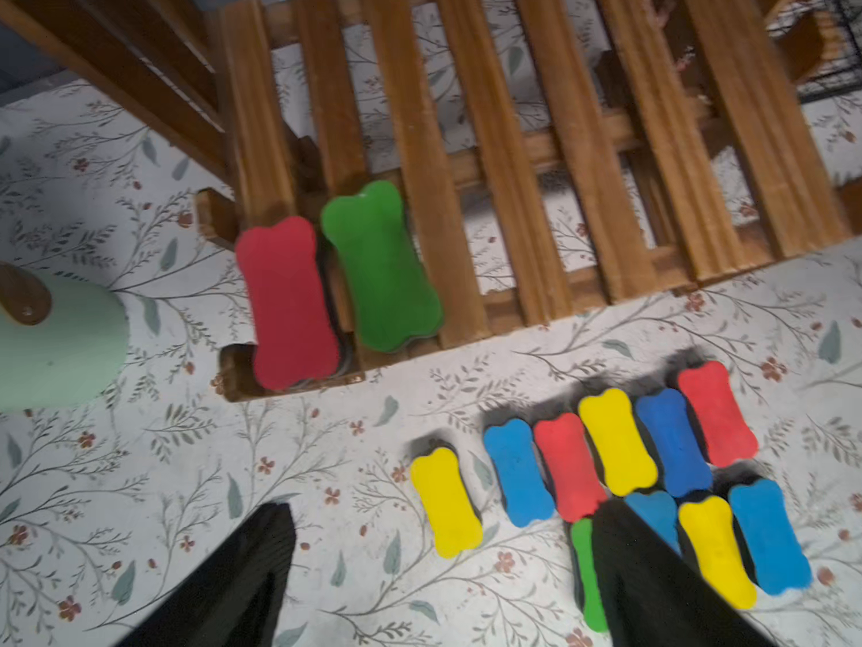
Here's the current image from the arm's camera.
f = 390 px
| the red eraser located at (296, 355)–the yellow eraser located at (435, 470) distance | 17.5 centimeters |
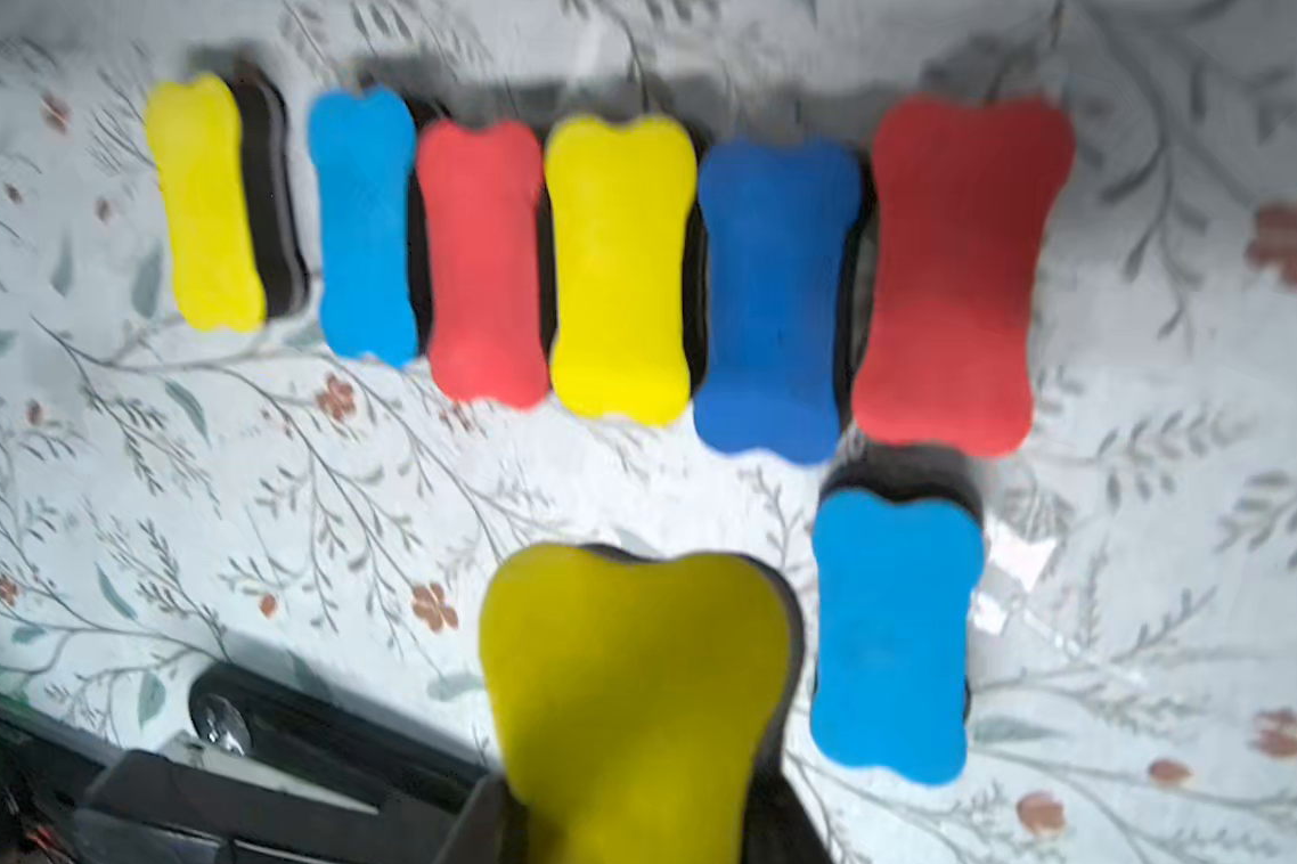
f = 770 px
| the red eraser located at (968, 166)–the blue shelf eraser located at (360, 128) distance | 15.6 centimeters |
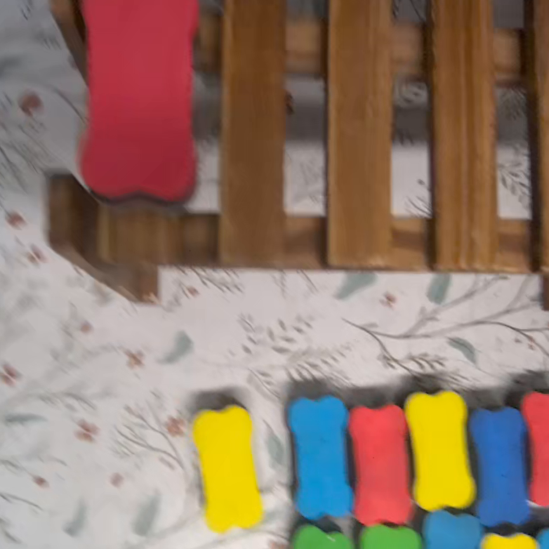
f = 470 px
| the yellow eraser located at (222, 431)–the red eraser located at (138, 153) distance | 18.6 centimeters |
